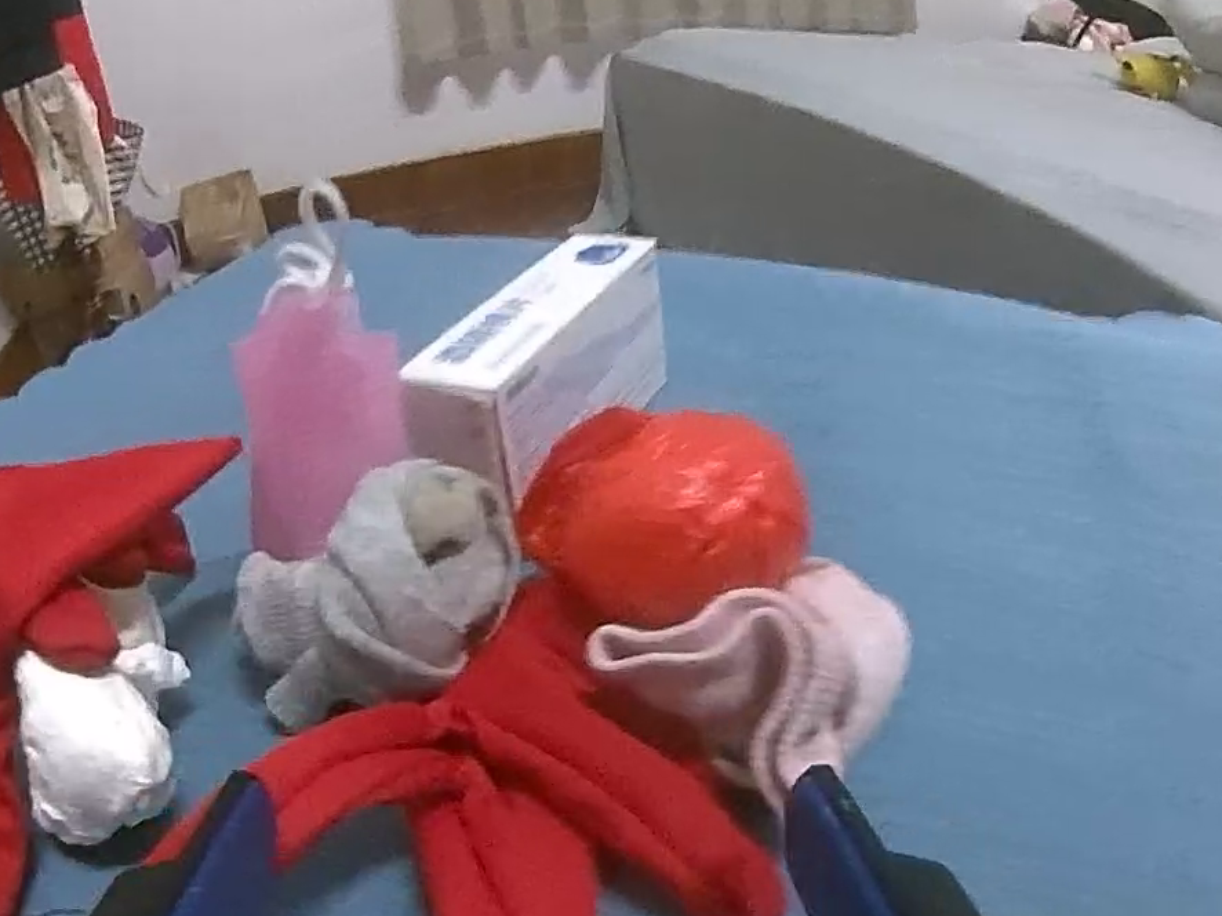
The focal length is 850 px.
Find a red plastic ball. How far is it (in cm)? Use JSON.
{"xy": [669, 513], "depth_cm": 15.6}
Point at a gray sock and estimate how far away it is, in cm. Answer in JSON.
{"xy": [379, 582], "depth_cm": 17.0}
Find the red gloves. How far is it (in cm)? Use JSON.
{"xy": [517, 858], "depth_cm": 14.4}
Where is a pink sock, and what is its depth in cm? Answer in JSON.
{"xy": [793, 679], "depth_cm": 13.6}
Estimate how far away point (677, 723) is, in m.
0.154
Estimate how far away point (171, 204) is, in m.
2.055
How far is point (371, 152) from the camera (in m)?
2.166
